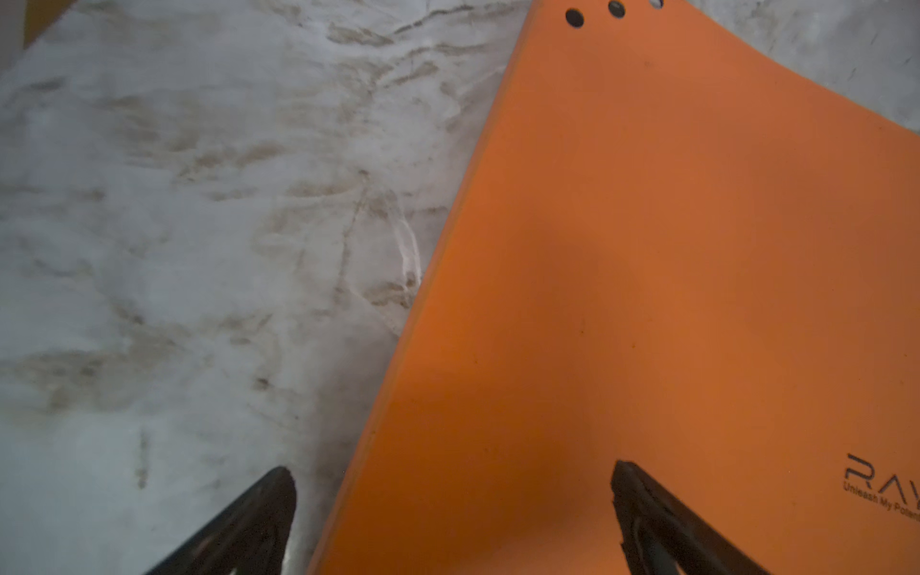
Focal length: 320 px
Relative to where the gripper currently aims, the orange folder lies 8.1cm right and 3.1cm up.
